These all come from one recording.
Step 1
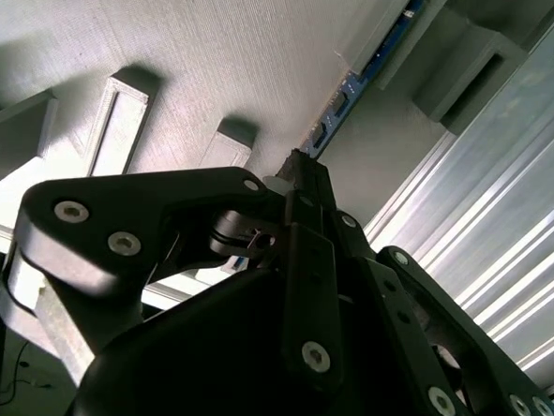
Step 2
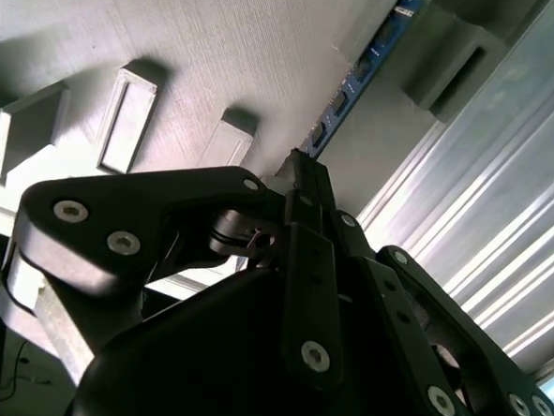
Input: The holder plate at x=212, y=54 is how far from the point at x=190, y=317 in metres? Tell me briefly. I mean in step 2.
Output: I get 0.127 m.
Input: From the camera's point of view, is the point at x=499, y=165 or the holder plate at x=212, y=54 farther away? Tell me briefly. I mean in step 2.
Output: I think the point at x=499, y=165.
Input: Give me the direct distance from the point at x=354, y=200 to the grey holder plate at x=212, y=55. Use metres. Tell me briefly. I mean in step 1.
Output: Roughly 0.095 m in a straight line.
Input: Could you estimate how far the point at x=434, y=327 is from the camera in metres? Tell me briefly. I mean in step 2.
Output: Roughly 0.108 m from the viewpoint.
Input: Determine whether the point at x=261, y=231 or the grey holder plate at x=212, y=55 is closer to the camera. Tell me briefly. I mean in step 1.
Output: The point at x=261, y=231 sits closer.
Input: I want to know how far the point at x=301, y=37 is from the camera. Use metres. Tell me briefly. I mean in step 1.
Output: Around 0.145 m.
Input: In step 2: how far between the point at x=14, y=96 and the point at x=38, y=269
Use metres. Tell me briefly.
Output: Roughly 0.147 m in a straight line.
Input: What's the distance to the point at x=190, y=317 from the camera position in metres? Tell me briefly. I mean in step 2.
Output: 0.071 m from the camera.
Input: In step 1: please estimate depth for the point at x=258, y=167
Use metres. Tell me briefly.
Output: Roughly 0.177 m.
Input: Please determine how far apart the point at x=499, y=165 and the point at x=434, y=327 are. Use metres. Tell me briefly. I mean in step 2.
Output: Straight line: 0.124 m.
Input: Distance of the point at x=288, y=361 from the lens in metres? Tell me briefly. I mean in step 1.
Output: Looks like 0.063 m.
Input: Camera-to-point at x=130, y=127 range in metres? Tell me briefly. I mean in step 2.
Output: It's about 0.172 m away.
